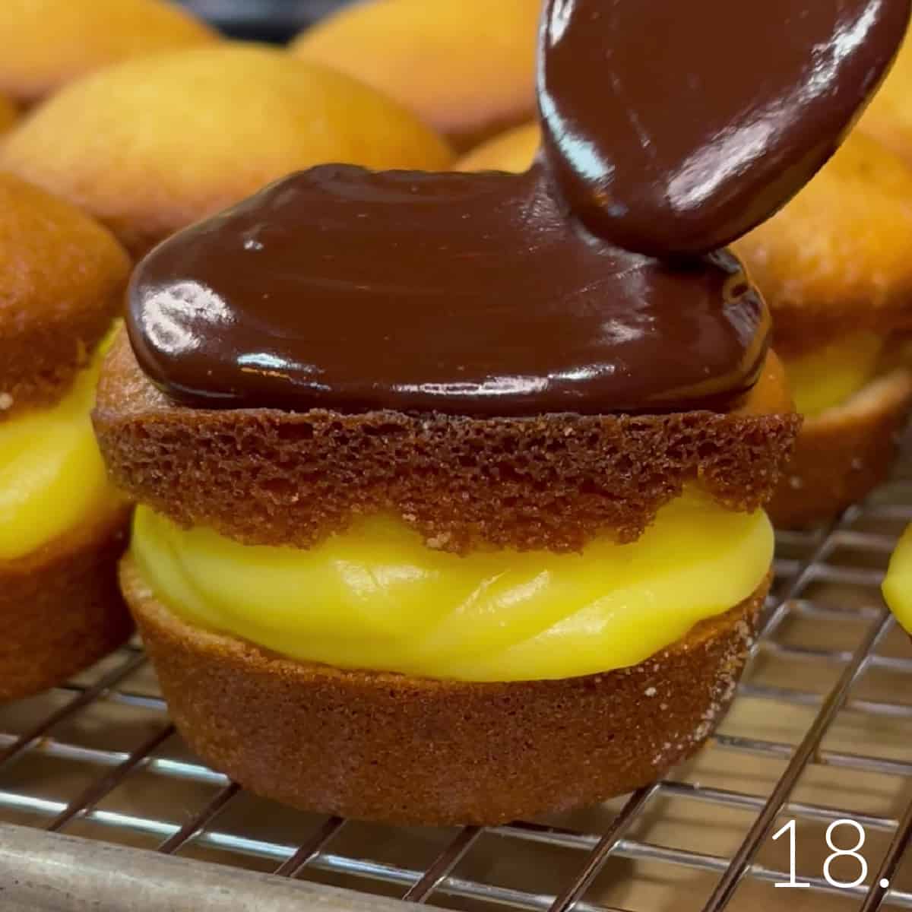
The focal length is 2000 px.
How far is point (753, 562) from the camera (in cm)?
22.0
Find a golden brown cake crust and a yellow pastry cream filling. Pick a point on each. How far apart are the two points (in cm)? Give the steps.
Golden brown cake crust: pixel (428, 465), depth ~ 19.9 cm
Yellow pastry cream filling: pixel (460, 593), depth ~ 20.8 cm
Offset in the image plane ~ 1.4 cm
Depth offset = 20.8 - 19.9 = 0.9 cm
Distance = sqrt(offset in the image plane**2 + depth offset**2) = sqrt(1.4**2 + 0.9**2) = 1.7 cm
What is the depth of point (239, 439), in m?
0.20
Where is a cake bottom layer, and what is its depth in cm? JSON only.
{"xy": [439, 725], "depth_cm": 21.2}
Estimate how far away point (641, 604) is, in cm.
20.9
